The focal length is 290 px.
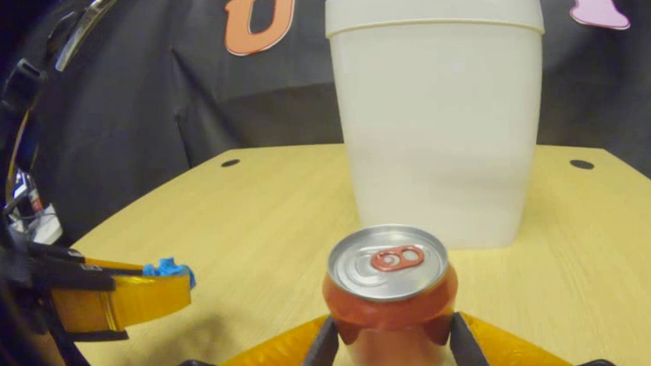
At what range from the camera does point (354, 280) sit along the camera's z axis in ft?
0.372

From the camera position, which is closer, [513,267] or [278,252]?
[513,267]

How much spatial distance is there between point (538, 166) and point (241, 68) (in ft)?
2.924

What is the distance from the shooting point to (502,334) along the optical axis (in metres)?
0.092

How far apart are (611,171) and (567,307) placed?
0.437 metres

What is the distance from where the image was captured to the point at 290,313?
0.231m

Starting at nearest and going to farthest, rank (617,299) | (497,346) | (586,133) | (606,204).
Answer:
(497,346), (617,299), (606,204), (586,133)

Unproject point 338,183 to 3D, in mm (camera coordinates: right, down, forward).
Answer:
(22, 0, 503)

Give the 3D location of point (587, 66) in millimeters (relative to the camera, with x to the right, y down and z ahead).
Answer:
(568, -337, 370)

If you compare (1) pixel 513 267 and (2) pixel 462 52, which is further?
(1) pixel 513 267

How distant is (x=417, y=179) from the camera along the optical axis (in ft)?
0.858

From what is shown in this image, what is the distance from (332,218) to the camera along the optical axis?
383 millimetres

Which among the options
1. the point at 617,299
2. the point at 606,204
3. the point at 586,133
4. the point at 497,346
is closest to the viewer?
the point at 497,346

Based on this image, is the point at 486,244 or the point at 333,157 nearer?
the point at 486,244

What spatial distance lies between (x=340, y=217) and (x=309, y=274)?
121 millimetres

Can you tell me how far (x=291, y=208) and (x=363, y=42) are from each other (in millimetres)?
304

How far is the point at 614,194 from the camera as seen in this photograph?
267 mm

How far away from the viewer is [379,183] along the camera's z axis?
0.283 m

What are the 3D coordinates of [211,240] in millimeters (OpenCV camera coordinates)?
(-179, 93, 391)

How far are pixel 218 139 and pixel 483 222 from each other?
952 mm

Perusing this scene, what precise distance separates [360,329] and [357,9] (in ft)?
0.870

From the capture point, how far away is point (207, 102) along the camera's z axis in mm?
924

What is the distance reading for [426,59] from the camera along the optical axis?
20.1 cm
